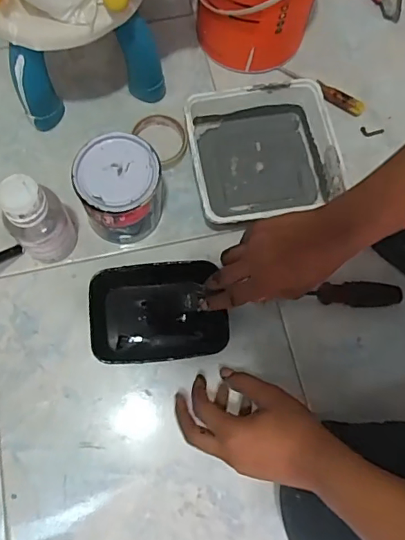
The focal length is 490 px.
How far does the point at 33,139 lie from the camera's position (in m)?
0.722

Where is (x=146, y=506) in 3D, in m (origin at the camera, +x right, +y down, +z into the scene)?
(-0.069, 0.281, 0.612)

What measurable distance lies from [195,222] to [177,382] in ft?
0.726

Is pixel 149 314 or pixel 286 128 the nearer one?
pixel 149 314

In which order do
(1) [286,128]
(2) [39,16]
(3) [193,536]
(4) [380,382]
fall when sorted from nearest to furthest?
1. (2) [39,16]
2. (3) [193,536]
3. (4) [380,382]
4. (1) [286,128]

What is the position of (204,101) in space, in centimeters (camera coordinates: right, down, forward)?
(0.2, -24.3, 68.3)

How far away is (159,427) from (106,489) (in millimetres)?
94

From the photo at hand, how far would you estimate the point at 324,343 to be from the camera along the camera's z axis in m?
0.677

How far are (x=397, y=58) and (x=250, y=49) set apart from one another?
9.54 inches

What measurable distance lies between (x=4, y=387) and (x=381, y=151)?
0.630 meters

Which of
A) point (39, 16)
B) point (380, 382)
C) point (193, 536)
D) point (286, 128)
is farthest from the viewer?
point (286, 128)

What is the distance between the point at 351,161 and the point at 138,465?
19.92 inches

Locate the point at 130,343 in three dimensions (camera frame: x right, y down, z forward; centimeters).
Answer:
(-9.7, 9.6, 65.3)

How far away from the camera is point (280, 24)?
2.178 ft

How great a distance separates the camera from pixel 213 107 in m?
0.698

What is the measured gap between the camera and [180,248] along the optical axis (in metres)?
0.697

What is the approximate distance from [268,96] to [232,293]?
333 millimetres

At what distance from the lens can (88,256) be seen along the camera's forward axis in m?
0.677

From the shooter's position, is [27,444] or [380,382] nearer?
[27,444]

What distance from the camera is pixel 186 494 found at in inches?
24.49

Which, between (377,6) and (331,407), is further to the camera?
(377,6)

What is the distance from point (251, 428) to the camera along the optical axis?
48.7 cm

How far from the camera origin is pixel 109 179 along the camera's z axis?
576mm
